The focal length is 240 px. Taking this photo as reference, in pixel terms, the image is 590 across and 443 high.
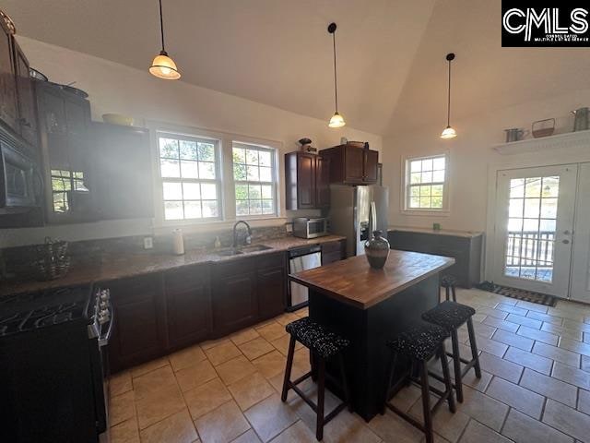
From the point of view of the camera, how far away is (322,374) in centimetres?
148

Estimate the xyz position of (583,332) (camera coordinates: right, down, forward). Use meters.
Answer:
(3.15, 1.21, 2.61)

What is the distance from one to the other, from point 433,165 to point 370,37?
2.74 metres

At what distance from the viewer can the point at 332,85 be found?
148 inches

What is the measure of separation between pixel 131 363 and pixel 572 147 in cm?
592

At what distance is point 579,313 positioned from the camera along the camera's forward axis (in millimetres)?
3045

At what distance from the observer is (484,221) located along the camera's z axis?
417 centimetres

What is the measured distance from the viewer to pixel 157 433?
1597 mm

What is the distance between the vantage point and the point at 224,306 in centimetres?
267

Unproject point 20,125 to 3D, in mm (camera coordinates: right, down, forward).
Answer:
(-1827, -642, 1587)

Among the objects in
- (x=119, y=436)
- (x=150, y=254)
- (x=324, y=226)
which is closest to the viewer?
(x=119, y=436)

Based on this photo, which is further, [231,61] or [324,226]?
[324,226]

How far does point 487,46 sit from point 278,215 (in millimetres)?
3740

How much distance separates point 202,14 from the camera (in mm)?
2398

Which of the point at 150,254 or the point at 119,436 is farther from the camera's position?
the point at 150,254

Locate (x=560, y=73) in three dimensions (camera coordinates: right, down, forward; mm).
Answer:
(3558, -1980, 3188)

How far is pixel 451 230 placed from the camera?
454 centimetres

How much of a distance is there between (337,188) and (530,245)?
311cm

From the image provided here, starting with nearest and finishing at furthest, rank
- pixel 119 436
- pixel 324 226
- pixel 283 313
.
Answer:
pixel 119 436
pixel 283 313
pixel 324 226

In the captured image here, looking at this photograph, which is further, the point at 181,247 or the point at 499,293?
the point at 499,293

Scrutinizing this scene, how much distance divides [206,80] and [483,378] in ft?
13.9

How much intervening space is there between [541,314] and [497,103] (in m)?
3.19

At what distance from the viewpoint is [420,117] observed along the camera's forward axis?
4.63 metres
